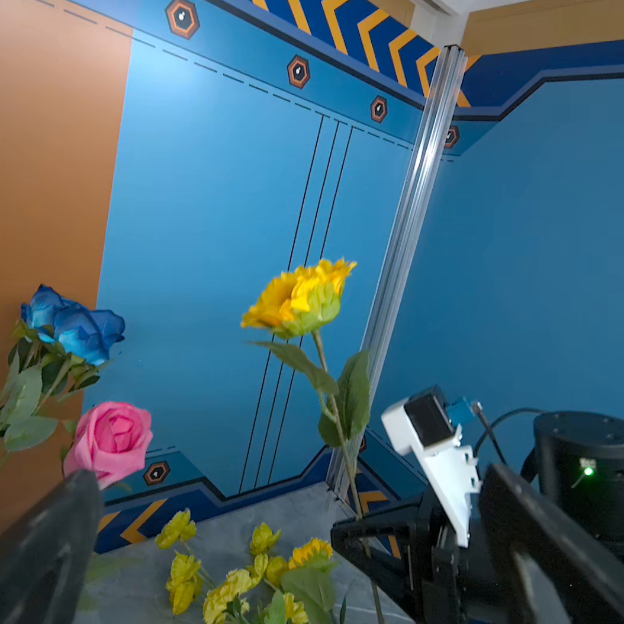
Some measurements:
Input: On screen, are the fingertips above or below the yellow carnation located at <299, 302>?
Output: below
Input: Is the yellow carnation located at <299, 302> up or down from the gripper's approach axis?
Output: down
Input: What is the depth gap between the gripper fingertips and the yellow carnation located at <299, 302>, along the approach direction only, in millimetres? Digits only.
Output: 186
